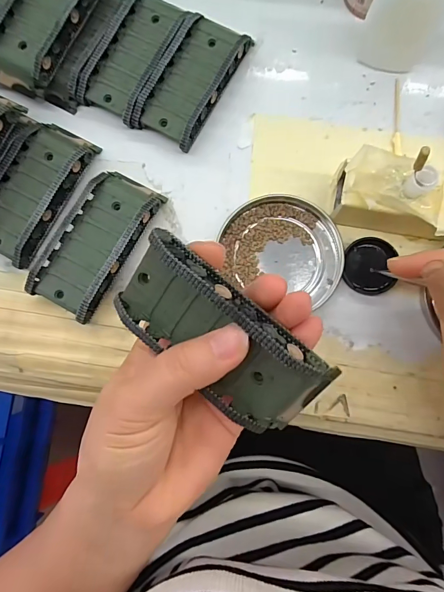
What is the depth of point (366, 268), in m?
0.234
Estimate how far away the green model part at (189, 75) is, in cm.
25.6
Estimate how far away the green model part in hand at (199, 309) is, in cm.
16.3
